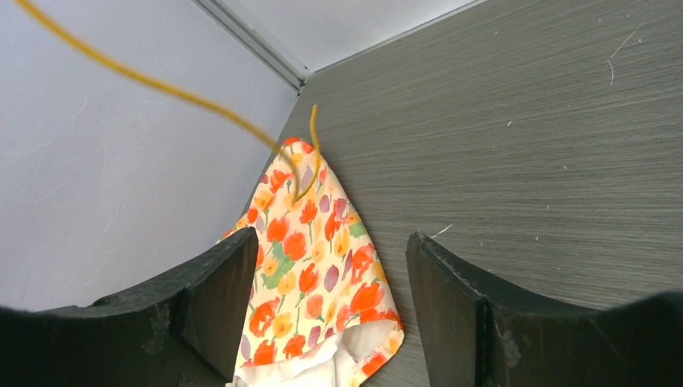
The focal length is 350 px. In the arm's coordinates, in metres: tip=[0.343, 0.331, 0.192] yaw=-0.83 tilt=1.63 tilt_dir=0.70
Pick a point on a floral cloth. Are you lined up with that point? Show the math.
Floral cloth: pixel (320, 293)
Where the gripper would land if it went straight down: (500, 351)
Error right in the picture ≈ -0.161 m
Error up in the picture ≈ 0.096 m
Picture right, in the arm's axes = (cos(yaw), sin(yaw)) = (cos(-0.83), sin(-0.83)) = (0.675, -0.738)
Picture up, in the arm's axes = (-sin(yaw), cos(yaw)) = (0.738, 0.675)
Move = error right · picture right + error up · picture up = -0.161 · (0.675, -0.738) + 0.096 · (0.738, 0.675) = (-0.038, 0.184) m
Target = tip + move = (0.343, 0.331) + (-0.038, 0.184) = (0.305, 0.515) m
Distance to move = √((-0.038)² + 0.184²) = 0.188 m
Lined up (within 0.02 m)? 0.188 ≥ 0.02, so no
